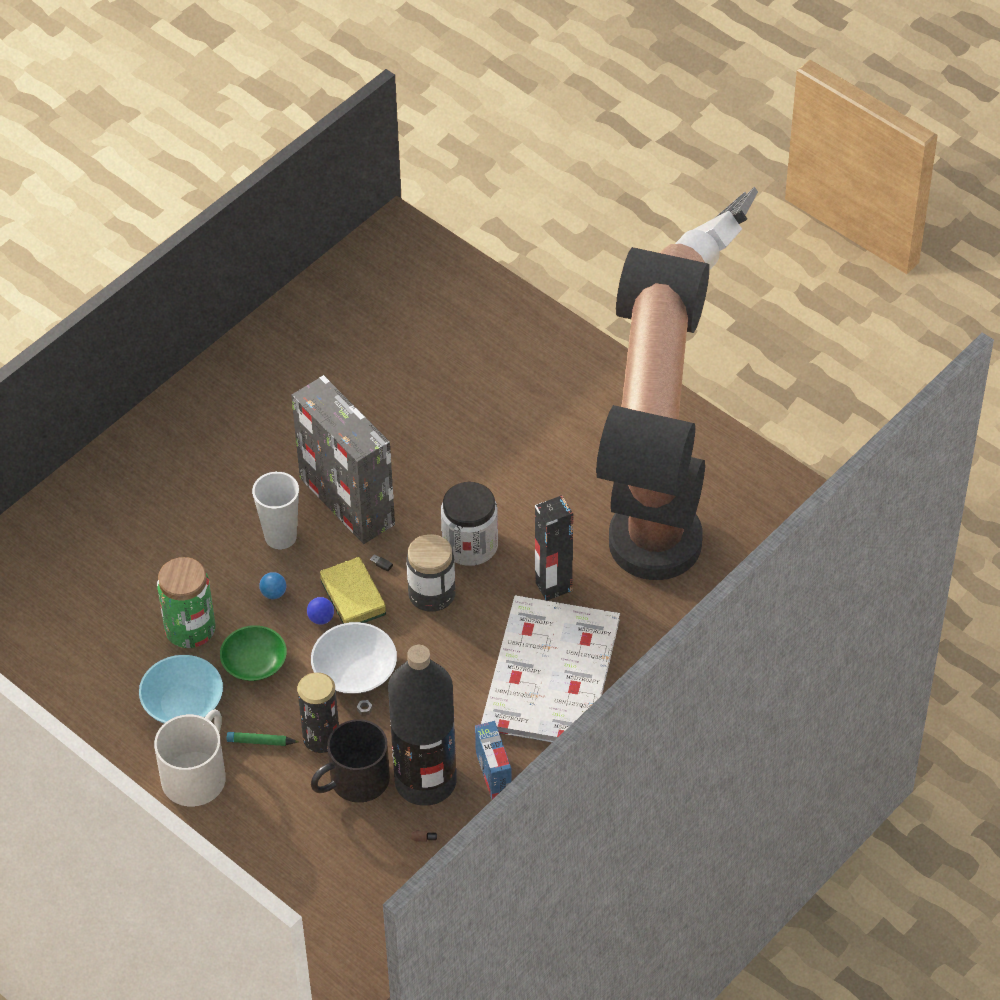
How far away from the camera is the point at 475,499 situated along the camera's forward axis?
177.61 inches

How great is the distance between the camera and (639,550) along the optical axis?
4.54 meters

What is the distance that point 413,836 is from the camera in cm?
427.3

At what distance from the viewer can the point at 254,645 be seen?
14.707 ft

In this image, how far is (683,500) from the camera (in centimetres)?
442.2

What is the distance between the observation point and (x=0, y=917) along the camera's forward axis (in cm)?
459.9

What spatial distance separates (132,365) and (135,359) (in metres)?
0.01

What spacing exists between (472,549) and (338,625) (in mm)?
232

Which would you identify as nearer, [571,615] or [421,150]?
[571,615]

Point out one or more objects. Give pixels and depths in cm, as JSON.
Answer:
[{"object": "jar", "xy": [431, 573], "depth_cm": 444.4}, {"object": "mug", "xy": [191, 758], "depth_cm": 436.5}]

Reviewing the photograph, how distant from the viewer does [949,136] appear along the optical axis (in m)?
6.01

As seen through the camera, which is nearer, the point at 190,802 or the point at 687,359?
the point at 190,802

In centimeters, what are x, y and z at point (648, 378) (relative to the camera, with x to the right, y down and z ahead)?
(20.9, -17.1, 432.8)

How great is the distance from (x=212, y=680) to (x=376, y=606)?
266 millimetres

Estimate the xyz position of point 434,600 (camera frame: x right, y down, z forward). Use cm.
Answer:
(-9.6, 14.7, 449.3)

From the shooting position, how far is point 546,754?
3.78 meters

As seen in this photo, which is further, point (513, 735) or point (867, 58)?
point (867, 58)

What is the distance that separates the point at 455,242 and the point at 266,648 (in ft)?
2.77
